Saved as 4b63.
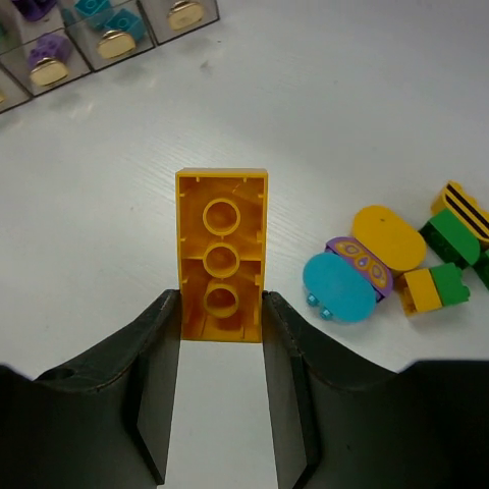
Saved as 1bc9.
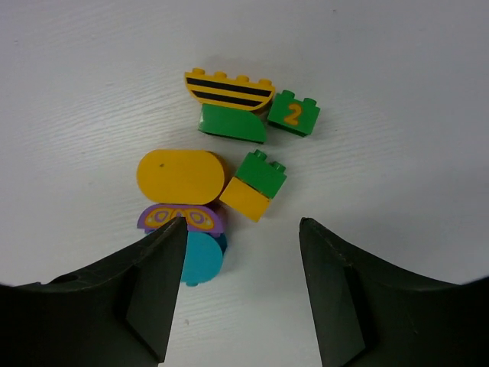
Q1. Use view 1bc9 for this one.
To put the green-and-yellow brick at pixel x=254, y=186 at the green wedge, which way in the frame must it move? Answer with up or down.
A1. up

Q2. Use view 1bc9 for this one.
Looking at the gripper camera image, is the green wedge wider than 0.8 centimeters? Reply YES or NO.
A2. YES

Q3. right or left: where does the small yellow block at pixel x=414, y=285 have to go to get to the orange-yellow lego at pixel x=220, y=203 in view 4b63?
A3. left

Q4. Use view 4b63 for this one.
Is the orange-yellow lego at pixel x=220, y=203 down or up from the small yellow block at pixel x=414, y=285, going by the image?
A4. up

